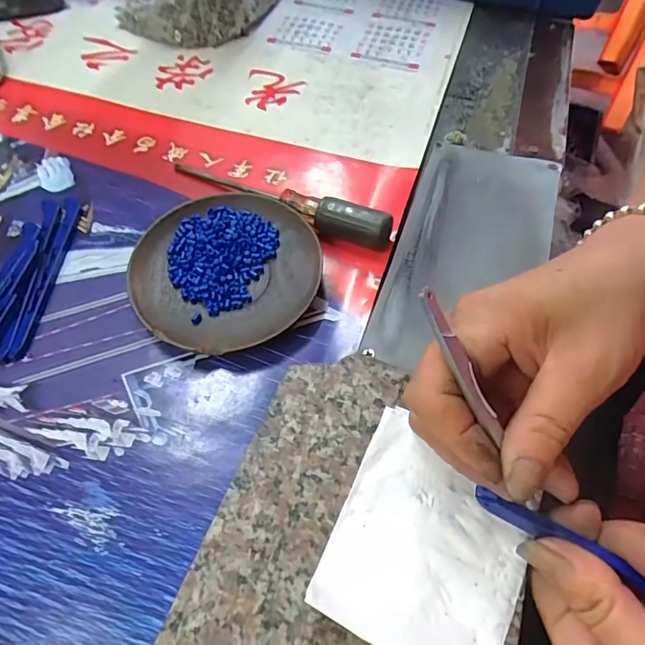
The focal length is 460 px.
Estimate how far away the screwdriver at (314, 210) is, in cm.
31.4
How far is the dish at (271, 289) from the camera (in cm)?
28.9
